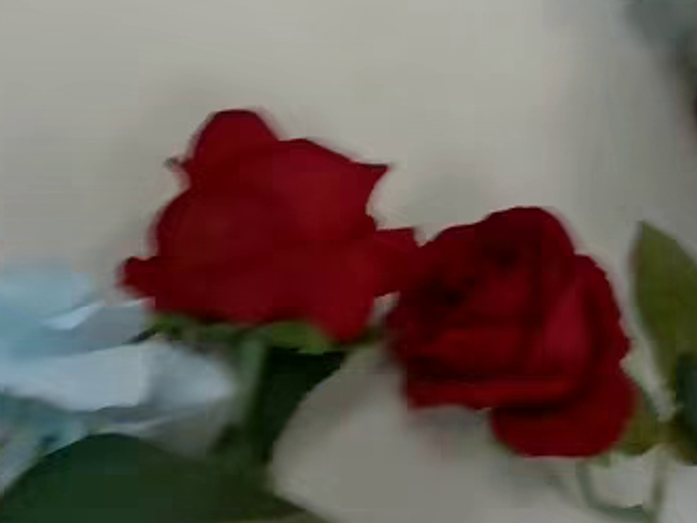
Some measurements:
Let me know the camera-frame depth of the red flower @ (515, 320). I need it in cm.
26
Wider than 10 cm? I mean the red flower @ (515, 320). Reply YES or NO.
NO
